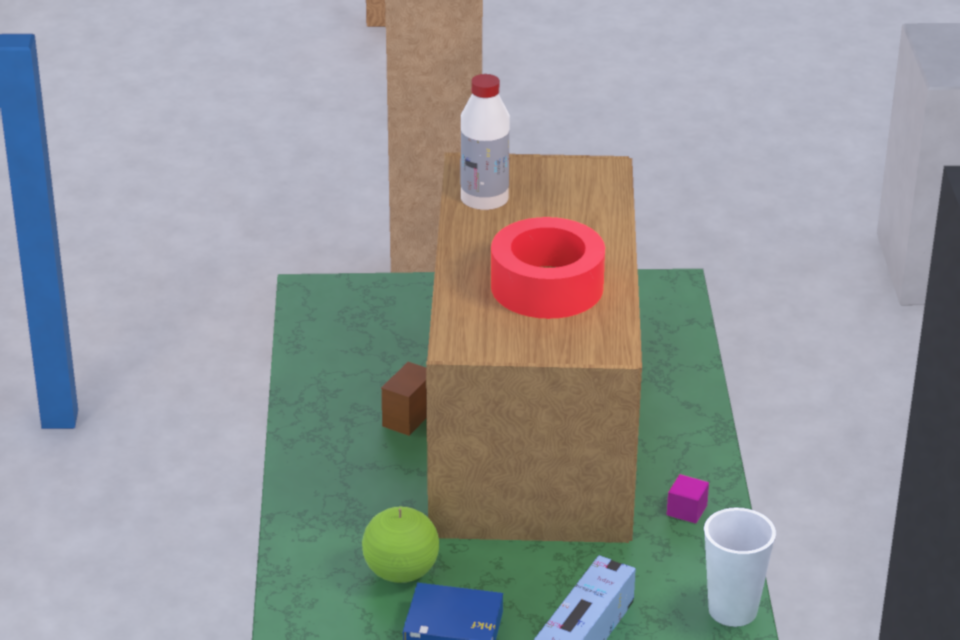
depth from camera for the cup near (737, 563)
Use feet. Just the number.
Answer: 7.3
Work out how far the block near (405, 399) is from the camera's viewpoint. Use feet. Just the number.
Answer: 8.2
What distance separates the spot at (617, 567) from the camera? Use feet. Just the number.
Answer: 7.5
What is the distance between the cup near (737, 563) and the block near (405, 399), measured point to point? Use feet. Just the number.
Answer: 1.5
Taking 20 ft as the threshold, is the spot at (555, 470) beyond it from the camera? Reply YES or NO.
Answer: NO.
